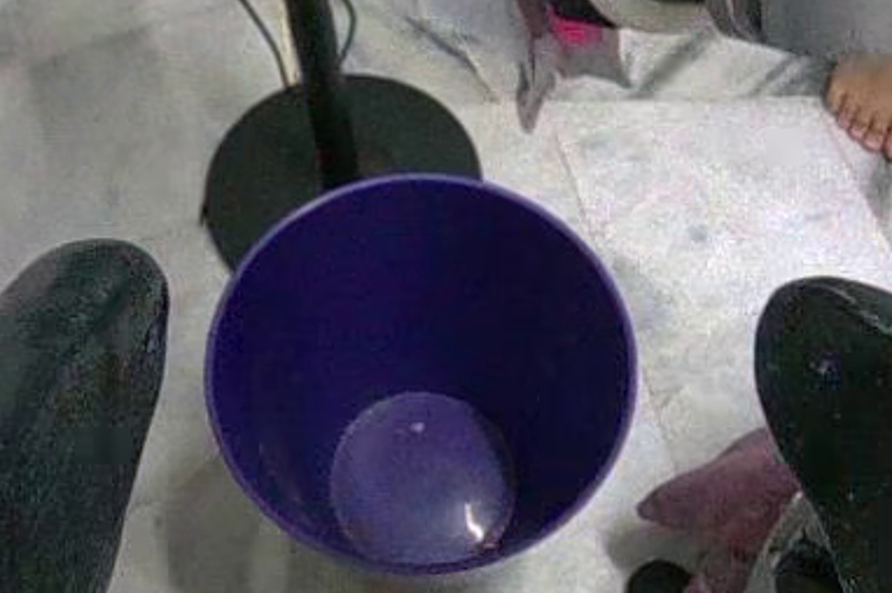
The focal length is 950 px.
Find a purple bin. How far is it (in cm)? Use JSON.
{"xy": [421, 367], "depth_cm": 83.8}
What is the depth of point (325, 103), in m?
0.850
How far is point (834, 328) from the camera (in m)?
0.091
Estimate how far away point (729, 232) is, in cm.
95.8
